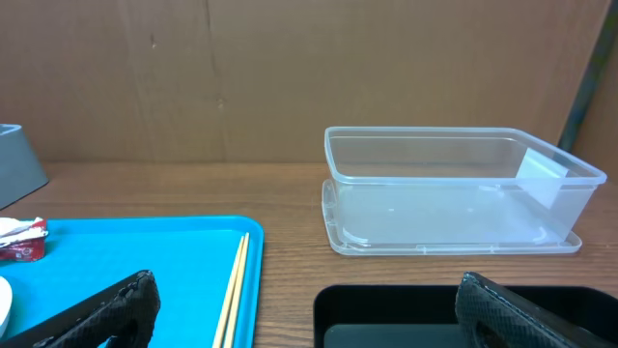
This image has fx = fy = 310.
> Please tell me the depth of point [128, 307] as seen from the camera.
~80 millimetres
> How far does the camera sit from point [523, 333]?
~67 millimetres
> If you stretched a string from point [531, 320] straight to point [38, 120], how long would it be?
~801 millimetres
> What is the direct line distance between point [472, 332] and point [446, 317]?
~232 millimetres
